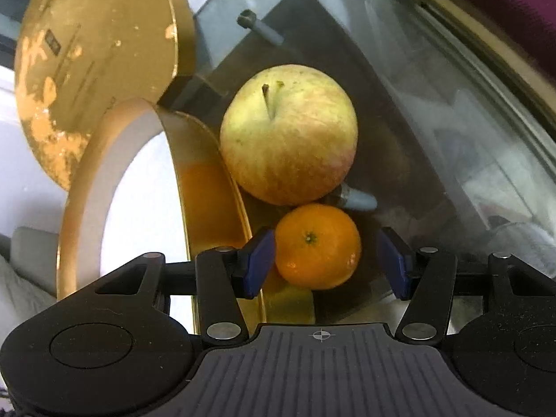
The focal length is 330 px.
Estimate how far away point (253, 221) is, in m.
0.178
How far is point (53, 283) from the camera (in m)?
0.530
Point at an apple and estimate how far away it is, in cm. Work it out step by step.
Position in the image: (289, 125)
Endpoints: (255, 196), (324, 74)
Size in the image = sqrt((324 - 255)^2 + (196 - 74)^2) = 140 px
Actual size ≈ 7.2 cm
Distance = focal length * actual size / size in the image = 330 * 7.2 / 140 = 17.0 cm
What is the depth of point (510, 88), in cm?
18.9
